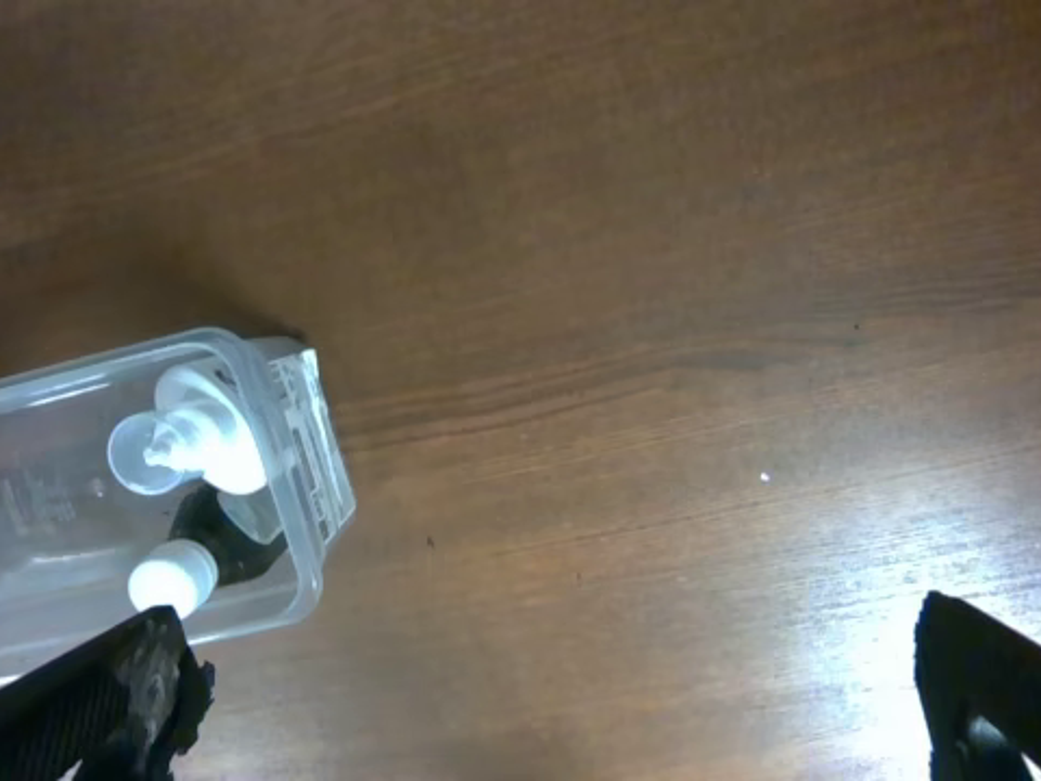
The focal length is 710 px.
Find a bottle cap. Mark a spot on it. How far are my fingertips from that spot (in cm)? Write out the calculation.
Where the fingertips would meet: at (523, 646), depth ≈ 9.5 cm
Bottle cap: at (172, 582), depth ≈ 28.8 cm
Ahead = object depth − fingertip depth = 28.8 − 9.5 = 19.3 cm
Right of the fingertips ≈ -14.5 cm
Down from the fingertips ≈ 4.5 cm
Straight-line distance = √(ahead² + right² + down²) = √(19.3² + (-14.5)² + 4.5²) = 24.6 cm
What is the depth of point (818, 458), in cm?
37.5
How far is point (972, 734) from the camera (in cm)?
8.2
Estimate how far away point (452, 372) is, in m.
0.383
